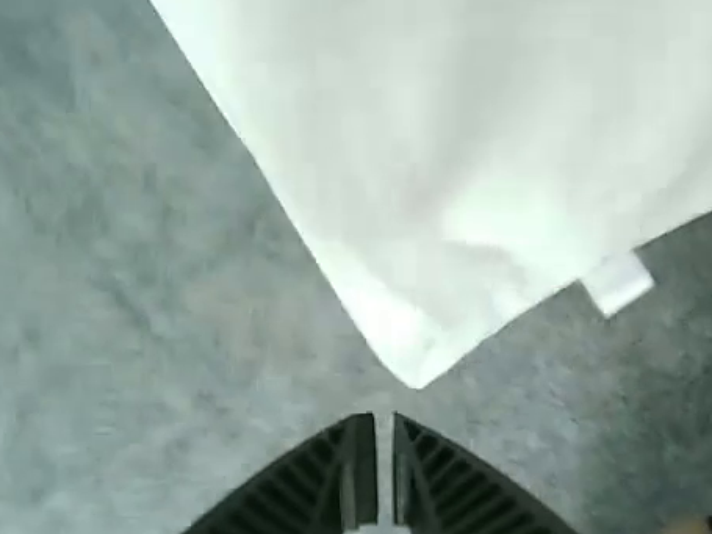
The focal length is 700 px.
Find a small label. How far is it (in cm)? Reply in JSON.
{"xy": [622, 282], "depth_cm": 19.4}
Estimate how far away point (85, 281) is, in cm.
18.8
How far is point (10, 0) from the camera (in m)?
0.16
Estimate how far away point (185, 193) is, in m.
0.18
